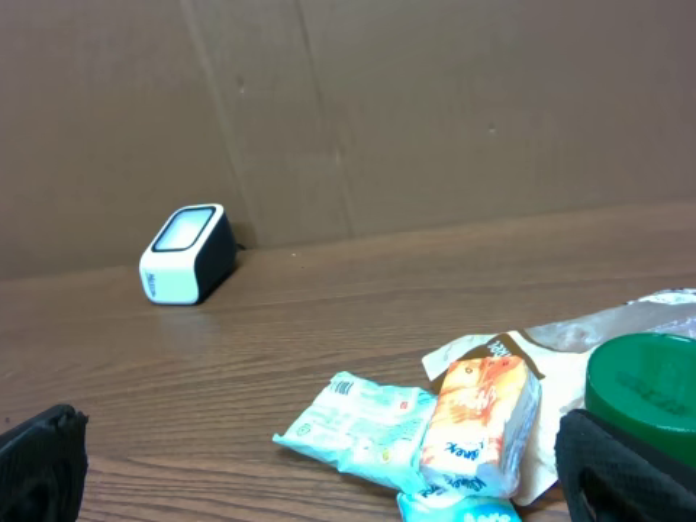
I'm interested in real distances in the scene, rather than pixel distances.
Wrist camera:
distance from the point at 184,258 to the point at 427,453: 39.9cm
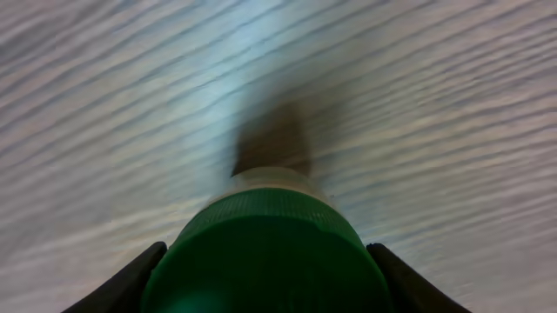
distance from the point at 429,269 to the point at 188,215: 16.6cm
